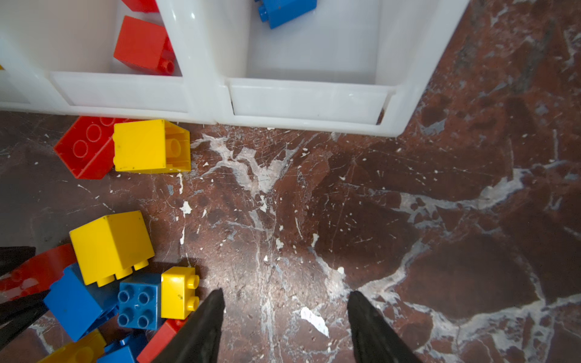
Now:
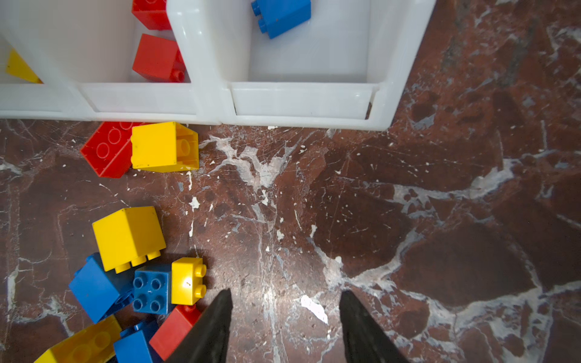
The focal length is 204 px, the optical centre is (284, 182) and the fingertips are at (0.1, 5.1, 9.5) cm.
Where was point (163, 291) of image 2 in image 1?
[152, 305]
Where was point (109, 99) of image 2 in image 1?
[86, 91]
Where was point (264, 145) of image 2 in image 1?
[263, 146]
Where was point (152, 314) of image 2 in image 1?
[140, 329]
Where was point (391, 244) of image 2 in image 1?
[395, 255]
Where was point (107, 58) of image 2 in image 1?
[84, 41]
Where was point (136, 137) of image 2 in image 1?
[119, 135]
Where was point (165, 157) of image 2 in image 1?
[153, 160]
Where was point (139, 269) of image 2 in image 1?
[124, 281]
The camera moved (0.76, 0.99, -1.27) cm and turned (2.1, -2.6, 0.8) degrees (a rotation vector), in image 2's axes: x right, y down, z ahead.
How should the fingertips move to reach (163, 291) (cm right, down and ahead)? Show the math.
Match in image 1: (152, 305)
Lens distortion: small
Without the rotation = (152, 305) rotated by (-2.1, 2.6, -0.8) degrees = (164, 314)
Disparity in y = 314 - 291 = 23 px
Pixels from centre = 314 - 182 = 132 px
Depth = (focal length * move down - pixels from centre * move ahead) / disparity = (204 * 0.99 - 132 * (-1.27)) / 23 = (201.96 - (-167.64)) / 23 = 369.6 / 23 = 16.1 cm
Right of the camera ~ -9.5 cm
Down from the camera ~ 8.0 cm
From the fingertips = (right, down, depth) - fingertips = (-9.5, 8.0, 16.1) - (0.1, 5.1, 9.5) = (-9.6, 2.9, 6.6) cm
Between the fingers? no
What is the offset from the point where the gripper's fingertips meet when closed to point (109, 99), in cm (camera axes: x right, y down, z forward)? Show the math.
Match in image 1: (86, 91)
Lens distortion: small
Without the rotation = (86, 91) rotated by (-2.1, 2.6, -0.8) degrees = (105, 106)
Disparity in y = 106 - 99 = 7 px, too small to triangulate
Estimated depth ~ 15.9 cm
Right of the camera ~ -13.6 cm
Down from the camera ~ -6.0 cm
From the fingertips = (right, down, depth) - fingertips = (-13.6, -6.0, 15.9) - (0.1, 5.1, 9.5) = (-13.7, -11.1, 6.4) cm
Between the fingers? no
